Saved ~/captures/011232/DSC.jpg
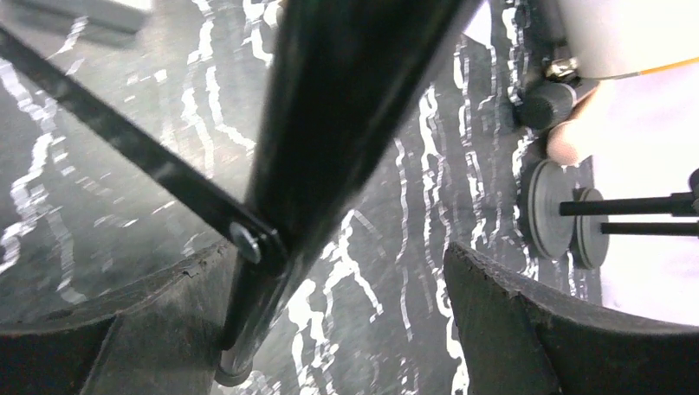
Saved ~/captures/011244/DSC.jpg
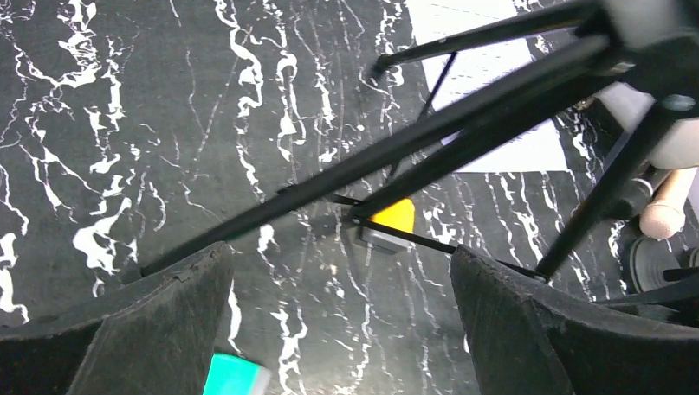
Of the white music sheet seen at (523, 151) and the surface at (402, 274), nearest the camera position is the surface at (402, 274).
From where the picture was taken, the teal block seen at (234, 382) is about 26.0 centimetres away.
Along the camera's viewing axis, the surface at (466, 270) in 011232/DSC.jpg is 12.3 centimetres out.
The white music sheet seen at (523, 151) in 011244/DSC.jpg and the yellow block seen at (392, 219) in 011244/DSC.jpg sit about 24.9 centimetres from each other.
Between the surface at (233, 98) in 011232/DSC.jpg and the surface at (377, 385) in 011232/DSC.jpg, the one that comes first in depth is the surface at (233, 98) in 011232/DSC.jpg.
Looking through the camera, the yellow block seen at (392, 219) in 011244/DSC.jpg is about 35.5 centimetres away.
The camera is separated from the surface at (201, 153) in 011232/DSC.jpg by 18.0 centimetres.
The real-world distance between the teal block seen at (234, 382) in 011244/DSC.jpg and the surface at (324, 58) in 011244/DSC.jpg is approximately 32.3 centimetres.
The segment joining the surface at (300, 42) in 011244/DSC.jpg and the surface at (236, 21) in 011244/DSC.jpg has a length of 6.8 centimetres.
